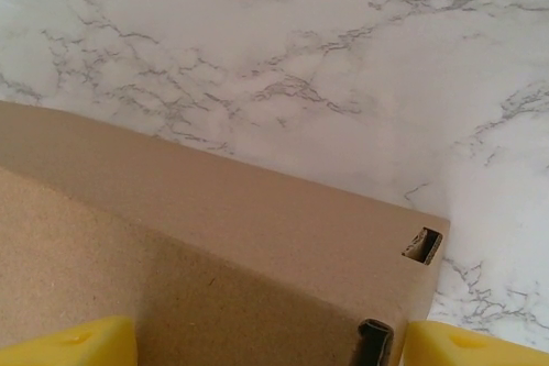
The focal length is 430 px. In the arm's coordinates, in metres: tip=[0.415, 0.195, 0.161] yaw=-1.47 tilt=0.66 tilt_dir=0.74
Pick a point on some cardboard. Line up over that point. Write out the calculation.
Cardboard: at (272, 287)
Going straight down, the gripper lands at: (271, 339)
Offset right in the image ~ 0.006 m
Offset up in the image ~ 0.013 m
Image right, in the arm's axes = (cos(yaw), sin(yaw)) = (cos(-1.47), sin(-1.47)) = (0.101, -0.995)
Image up, in the arm's axes = (-sin(yaw), cos(yaw)) = (0.995, 0.101)
Move = offset right * image right + offset up * image up = 0.006 * (0.101, -0.995) + 0.013 * (0.995, 0.101) = (0.014, -0.005) m
Target = tip + move = (0.415, 0.195) + (0.014, -0.005) = (0.429, 0.190) m
Length of the move = sqrt(0.014**2 + (-0.005)**2) = 0.015 m
Lined up before moving (within 0.02 m)? 0.015 < 0.02, so yes
